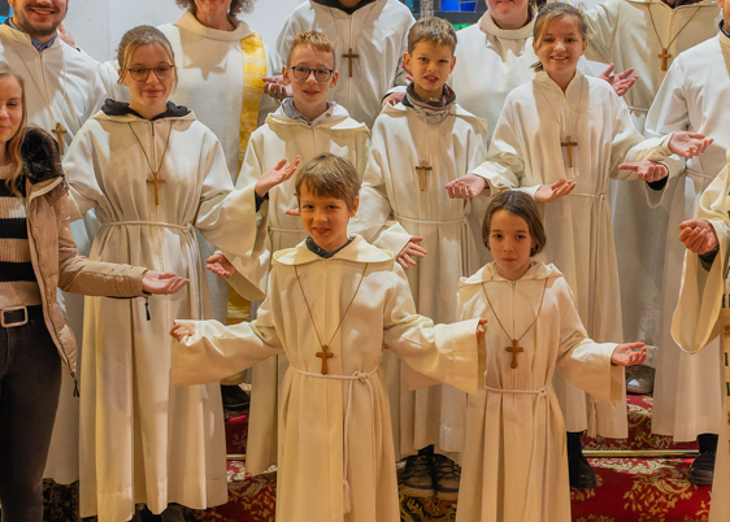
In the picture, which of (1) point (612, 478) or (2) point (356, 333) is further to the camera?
(1) point (612, 478)

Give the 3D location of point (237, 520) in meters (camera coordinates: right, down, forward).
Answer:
(-0.50, 1.01, 4.13)

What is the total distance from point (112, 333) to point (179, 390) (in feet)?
1.05

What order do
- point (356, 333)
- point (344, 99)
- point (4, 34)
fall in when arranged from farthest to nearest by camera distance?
point (344, 99) > point (4, 34) > point (356, 333)

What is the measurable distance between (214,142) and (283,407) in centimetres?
111

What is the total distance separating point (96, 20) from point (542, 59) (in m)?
6.48

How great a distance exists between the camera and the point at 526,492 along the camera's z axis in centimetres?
339

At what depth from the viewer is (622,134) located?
4180 mm

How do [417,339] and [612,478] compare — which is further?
[612,478]

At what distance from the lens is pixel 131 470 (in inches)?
149

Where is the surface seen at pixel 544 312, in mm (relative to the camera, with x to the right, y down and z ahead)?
(585, 166, 3404)

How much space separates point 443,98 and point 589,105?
1.94 feet

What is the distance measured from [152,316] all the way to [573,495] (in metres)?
1.76

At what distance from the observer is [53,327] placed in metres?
3.25

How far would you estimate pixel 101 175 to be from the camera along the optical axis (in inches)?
149

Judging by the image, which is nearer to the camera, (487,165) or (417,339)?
(417,339)

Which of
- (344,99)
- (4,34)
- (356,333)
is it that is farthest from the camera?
(344,99)

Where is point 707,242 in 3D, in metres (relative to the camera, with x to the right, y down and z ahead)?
(1.09, -0.06, 3.31)

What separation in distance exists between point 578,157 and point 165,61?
1.64 m

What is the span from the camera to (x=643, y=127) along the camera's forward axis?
4.69 metres

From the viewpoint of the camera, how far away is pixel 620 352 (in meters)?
3.26

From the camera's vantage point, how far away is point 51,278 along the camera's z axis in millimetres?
3274

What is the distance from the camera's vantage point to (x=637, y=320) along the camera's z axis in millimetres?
4574
